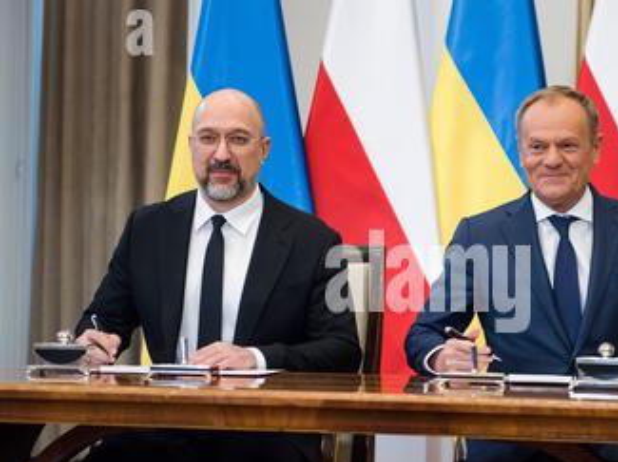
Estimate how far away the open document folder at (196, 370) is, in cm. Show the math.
Edges: (90, 370), (280, 371)
Real size ≈ 33.9 cm
Size in pixels = √((280 - 90)² + (371 - 370)²) = 190 px
Focal length ≈ 2140 px
Depth = focal length · real size / size in pixels = 2140 · 33.9 / 190 = 381.8 cm
